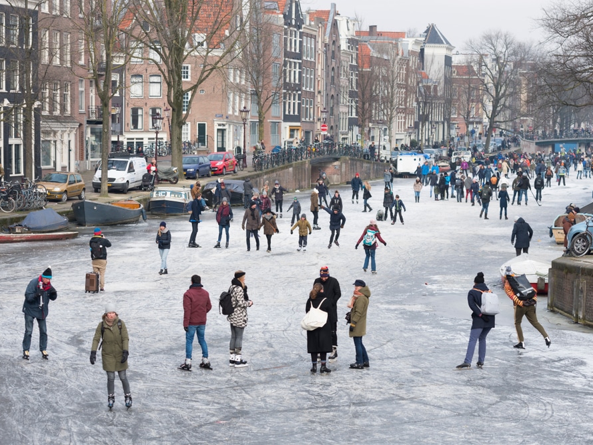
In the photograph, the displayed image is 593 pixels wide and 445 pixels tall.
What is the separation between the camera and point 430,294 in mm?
22691

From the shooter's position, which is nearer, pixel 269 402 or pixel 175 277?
pixel 269 402

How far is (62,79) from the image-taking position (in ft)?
174

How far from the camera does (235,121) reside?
7908 cm

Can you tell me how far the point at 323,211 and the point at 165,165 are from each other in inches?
489

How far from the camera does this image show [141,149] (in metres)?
65.6

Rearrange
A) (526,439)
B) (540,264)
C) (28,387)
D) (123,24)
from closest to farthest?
(526,439)
(28,387)
(540,264)
(123,24)

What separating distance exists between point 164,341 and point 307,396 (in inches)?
166

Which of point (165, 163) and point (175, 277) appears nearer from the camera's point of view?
point (175, 277)

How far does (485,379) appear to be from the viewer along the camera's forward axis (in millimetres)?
14809

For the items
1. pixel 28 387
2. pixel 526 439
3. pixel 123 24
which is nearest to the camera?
pixel 526 439

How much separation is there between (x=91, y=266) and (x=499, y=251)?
12.2m

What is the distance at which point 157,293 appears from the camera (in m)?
22.0

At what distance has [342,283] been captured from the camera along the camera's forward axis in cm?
2381

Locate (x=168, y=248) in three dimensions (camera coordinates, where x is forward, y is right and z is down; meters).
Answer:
(24.33, -3.03, 0.62)

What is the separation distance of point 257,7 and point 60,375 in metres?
54.0

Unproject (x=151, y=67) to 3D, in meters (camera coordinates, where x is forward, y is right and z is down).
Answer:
(74.98, -10.60, -11.28)

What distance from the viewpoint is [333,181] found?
75.1m

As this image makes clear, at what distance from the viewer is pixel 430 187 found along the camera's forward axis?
2222 inches

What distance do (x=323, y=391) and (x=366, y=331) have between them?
4.22 meters

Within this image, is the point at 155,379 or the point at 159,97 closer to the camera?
the point at 155,379

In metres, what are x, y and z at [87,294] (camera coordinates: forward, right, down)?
(21.63, -4.40, 1.51)

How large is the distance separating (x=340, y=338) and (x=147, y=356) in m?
3.42
